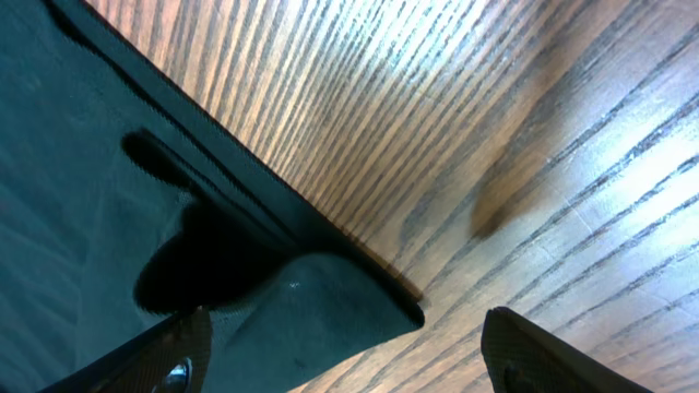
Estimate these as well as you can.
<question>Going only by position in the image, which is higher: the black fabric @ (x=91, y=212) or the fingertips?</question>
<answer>the black fabric @ (x=91, y=212)</answer>
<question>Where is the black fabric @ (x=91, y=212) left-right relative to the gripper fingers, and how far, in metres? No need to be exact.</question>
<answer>0.12 to the left</answer>
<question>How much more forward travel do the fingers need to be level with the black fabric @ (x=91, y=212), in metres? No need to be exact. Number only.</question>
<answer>0.07</answer>
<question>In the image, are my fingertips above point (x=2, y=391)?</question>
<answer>yes</answer>
